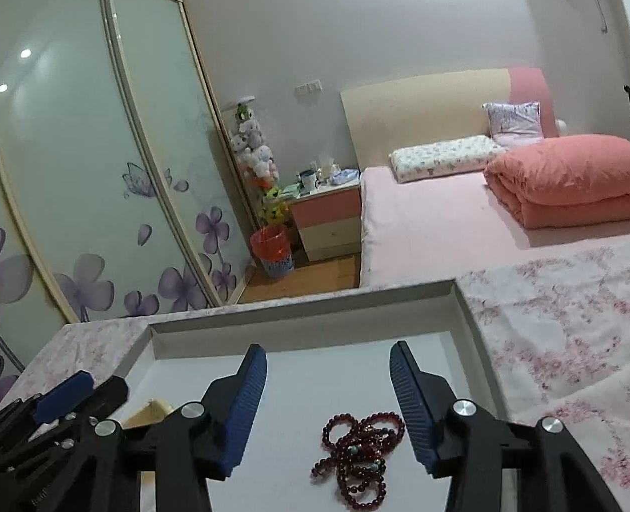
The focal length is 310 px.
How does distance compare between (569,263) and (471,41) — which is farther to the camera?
(471,41)

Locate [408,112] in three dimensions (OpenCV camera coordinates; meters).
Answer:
(0.583, -0.928, 1.767)

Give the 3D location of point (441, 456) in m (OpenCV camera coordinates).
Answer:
(0.030, 0.049, 0.059)

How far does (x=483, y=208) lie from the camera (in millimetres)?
1080

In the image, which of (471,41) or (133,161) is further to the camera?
(471,41)

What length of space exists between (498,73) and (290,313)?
7.086ft

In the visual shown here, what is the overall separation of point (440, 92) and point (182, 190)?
1.666m

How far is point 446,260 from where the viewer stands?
0.870m

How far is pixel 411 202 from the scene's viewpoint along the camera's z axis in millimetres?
1321

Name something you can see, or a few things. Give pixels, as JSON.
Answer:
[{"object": "pink flowered tablecloth", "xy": [604, 348]}, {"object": "dark red bead strand", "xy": [362, 458]}]

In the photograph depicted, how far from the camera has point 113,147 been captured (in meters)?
1.120

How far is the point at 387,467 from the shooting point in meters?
0.144

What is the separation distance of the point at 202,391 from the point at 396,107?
1963 millimetres

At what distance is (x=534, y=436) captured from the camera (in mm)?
56

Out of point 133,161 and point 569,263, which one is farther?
point 133,161

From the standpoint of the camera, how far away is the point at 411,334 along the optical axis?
0.778 feet

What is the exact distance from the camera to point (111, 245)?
1.077 metres

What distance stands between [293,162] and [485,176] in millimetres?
1312
